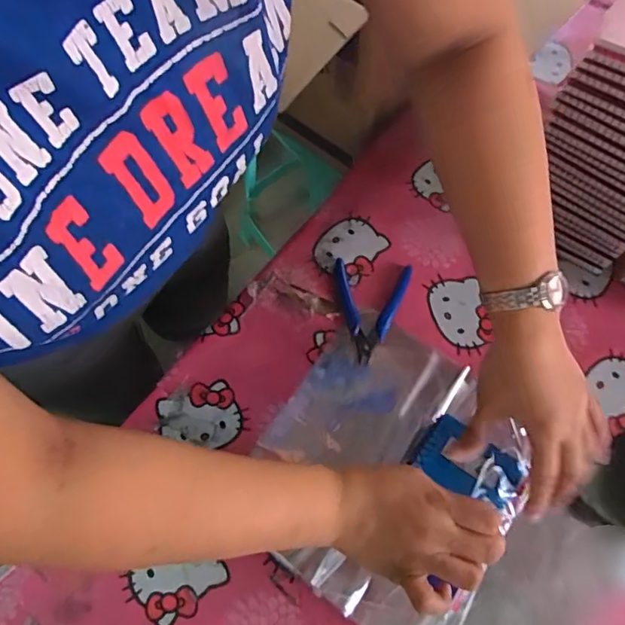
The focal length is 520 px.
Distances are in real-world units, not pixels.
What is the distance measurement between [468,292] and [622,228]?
158 mm

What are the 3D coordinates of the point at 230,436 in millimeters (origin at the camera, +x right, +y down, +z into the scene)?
(-82, 124, 525)

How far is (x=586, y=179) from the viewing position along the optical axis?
1.629ft

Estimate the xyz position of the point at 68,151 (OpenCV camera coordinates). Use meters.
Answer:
(-0.105, -0.069, 0.225)

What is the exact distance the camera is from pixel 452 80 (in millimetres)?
364

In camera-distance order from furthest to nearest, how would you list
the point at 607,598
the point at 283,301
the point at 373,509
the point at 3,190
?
the point at 283,301
the point at 607,598
the point at 373,509
the point at 3,190

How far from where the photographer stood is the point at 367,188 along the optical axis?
639mm

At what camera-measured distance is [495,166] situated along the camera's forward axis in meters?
0.37

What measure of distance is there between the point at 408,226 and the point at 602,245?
0.662 feet

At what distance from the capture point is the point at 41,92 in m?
0.20

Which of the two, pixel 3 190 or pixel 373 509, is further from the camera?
pixel 373 509

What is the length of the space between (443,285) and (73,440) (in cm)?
41.4

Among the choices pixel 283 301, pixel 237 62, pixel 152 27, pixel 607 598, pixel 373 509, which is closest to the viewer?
pixel 152 27

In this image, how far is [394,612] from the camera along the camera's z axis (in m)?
0.45

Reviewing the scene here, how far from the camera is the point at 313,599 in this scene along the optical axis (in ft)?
1.52

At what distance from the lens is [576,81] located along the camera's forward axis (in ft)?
1.42

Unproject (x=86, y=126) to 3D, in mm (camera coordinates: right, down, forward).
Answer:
(-98, -81, 227)

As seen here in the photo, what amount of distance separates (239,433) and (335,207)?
0.941 feet

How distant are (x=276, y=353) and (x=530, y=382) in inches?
10.33

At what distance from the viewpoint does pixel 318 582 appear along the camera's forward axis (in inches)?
17.73

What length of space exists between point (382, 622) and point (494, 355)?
0.809 feet

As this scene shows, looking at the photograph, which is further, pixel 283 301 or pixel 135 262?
pixel 283 301

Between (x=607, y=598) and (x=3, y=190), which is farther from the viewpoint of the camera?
(x=607, y=598)
